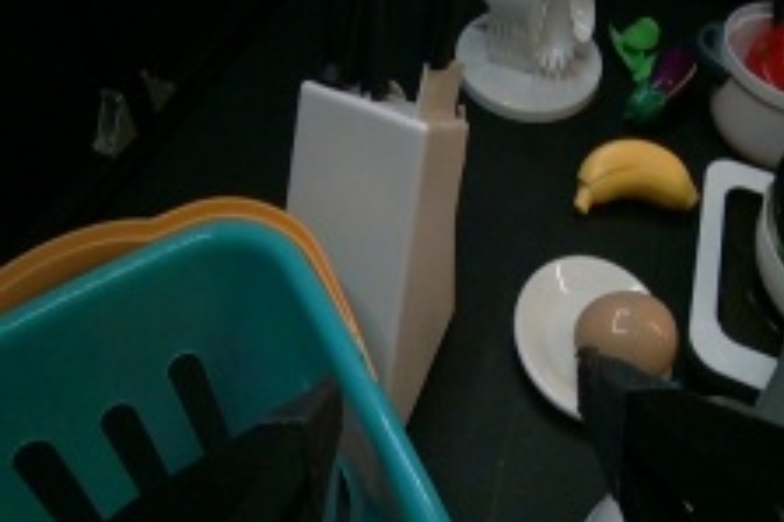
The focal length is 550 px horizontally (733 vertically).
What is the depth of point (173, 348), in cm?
24.6
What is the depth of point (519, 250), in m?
0.423
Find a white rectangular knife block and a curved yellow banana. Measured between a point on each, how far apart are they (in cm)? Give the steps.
White rectangular knife block: at (376, 201), depth ≈ 27.3 cm
Curved yellow banana: at (635, 173), depth ≈ 43.1 cm
Gap across the image ≈ 18.6 cm
Depth gap = 43.1 - 27.3 = 15.8 cm
Distance = √(gap across the image² + depth gap²) = √(18.6² + 15.8²) = 24.4 cm
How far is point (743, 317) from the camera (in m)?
0.343
